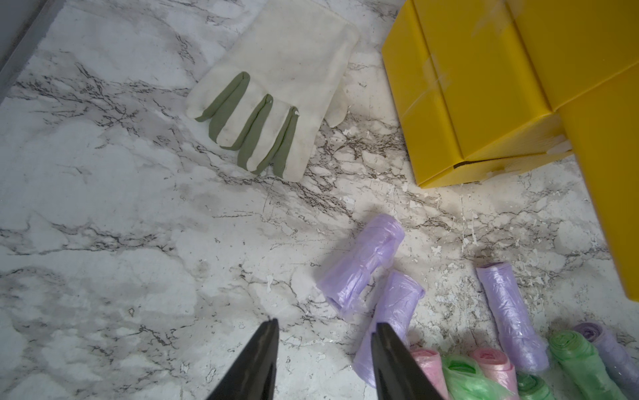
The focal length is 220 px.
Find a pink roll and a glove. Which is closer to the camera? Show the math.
Pink roll: pixel (427, 357), depth ≈ 21.6 cm
Glove: pixel (265, 92), depth ≈ 26.3 cm
Depths: 21.6 < 26.3
Closer: pink roll
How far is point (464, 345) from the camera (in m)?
0.256
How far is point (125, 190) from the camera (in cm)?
21.4
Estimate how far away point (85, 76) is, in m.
0.230
